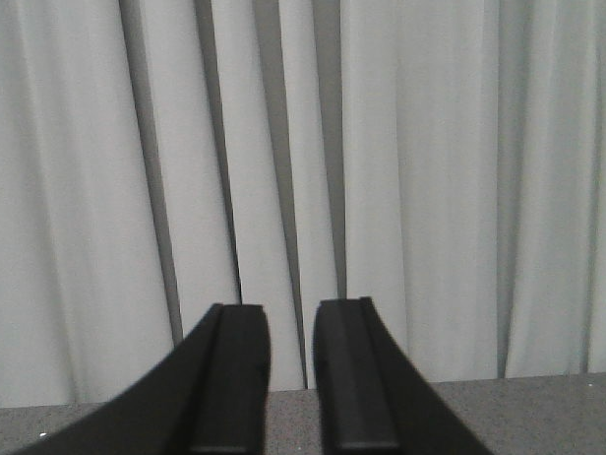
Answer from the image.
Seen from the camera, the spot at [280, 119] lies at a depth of 648 mm.
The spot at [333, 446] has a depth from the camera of 71 mm.
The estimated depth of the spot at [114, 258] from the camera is 676 mm.
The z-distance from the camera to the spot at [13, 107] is 644 mm.
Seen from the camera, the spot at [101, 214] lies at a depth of 670 mm.
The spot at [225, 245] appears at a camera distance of 675 mm.
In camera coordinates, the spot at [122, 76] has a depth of 628 mm.
